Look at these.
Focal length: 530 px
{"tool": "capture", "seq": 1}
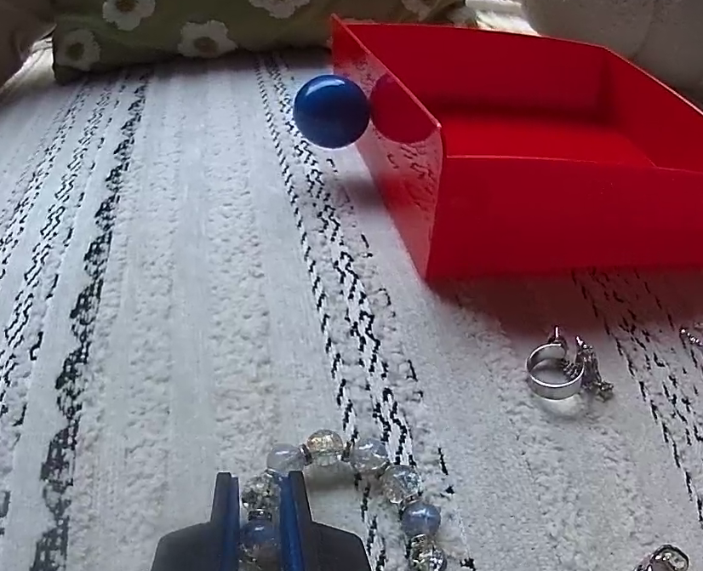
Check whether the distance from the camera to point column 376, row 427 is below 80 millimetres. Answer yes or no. no
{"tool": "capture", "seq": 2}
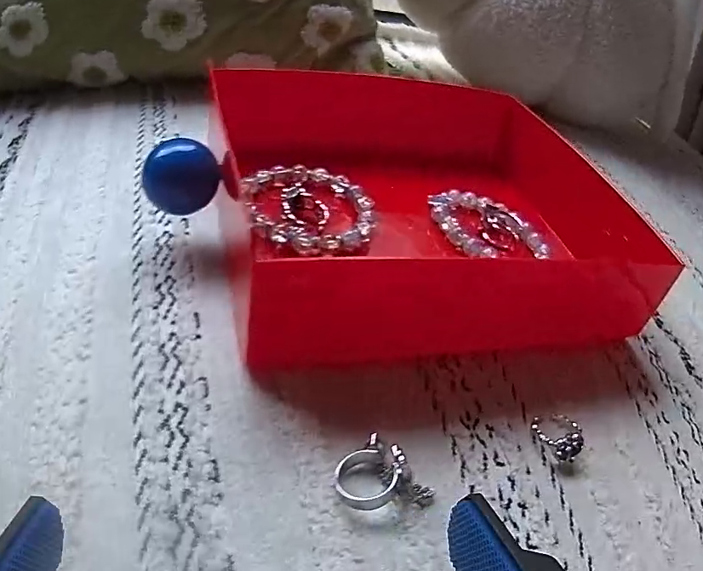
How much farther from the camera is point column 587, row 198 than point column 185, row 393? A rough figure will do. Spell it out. one hundred one millimetres
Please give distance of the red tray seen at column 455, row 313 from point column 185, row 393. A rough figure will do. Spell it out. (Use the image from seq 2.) ninety-nine millimetres
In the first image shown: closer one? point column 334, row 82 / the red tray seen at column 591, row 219 the red tray seen at column 591, row 219
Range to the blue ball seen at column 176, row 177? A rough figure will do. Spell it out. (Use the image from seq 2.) two hundred one millimetres
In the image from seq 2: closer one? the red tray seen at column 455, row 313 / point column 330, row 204 the red tray seen at column 455, row 313
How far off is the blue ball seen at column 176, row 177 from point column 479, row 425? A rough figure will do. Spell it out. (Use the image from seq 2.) one hundred fifty-two millimetres
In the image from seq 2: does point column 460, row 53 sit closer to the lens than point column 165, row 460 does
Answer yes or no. no
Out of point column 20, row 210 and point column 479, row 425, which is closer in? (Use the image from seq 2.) point column 479, row 425
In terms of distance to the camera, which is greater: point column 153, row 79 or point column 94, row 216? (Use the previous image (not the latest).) point column 153, row 79
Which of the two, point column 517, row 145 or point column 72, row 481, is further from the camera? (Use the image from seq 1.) point column 517, row 145
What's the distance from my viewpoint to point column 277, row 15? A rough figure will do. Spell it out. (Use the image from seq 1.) three hundred fifty-seven millimetres
